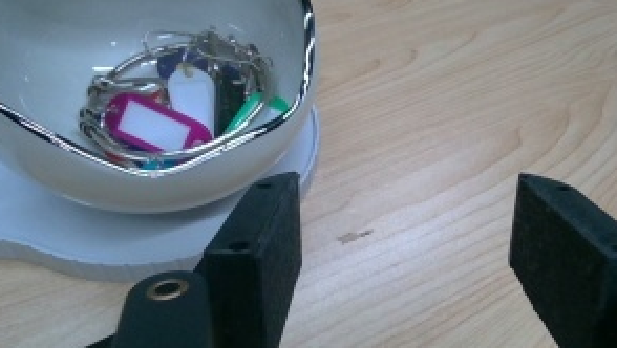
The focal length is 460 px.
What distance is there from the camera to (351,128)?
10.96 inches

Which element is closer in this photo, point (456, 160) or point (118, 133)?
point (118, 133)

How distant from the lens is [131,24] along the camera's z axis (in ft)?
0.794

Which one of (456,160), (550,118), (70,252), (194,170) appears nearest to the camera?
(194,170)

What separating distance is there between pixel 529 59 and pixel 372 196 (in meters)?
0.197

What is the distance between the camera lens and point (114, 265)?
0.655ft

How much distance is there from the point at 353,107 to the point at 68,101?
6.06 inches

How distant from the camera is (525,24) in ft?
1.224

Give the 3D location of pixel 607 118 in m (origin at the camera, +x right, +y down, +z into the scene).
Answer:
(0.216, -0.041, 0.306)

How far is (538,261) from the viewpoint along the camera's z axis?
85 millimetres

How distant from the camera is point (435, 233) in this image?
0.772 feet

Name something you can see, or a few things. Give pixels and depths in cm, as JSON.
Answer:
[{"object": "bowl", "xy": [53, 156], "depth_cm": 15.6}]

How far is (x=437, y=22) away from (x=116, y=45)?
9.50 inches

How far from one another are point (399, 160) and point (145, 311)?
21.7cm

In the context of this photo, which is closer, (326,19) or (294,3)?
(294,3)

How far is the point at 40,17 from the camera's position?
0.718 ft

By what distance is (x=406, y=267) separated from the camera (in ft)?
0.729

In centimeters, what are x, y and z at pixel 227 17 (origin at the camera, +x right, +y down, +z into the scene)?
(-4.1, -8.1, 24.3)
